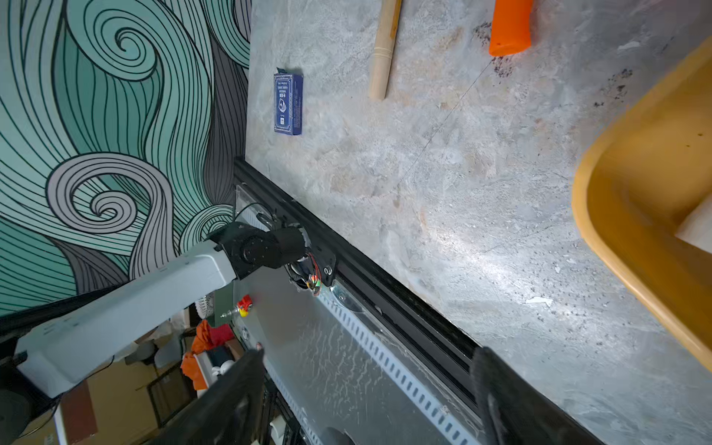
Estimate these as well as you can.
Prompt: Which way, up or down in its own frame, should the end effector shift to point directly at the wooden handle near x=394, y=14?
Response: up

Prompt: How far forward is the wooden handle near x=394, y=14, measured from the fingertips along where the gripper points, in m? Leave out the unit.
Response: 0.282

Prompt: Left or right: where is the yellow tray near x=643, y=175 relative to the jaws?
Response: right

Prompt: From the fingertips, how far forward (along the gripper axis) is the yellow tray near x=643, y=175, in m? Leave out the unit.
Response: 0.117

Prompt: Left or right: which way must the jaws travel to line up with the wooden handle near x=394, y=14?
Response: right

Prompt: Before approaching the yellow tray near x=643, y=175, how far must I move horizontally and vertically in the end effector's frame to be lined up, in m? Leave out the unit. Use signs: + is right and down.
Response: [0.206, -0.033]

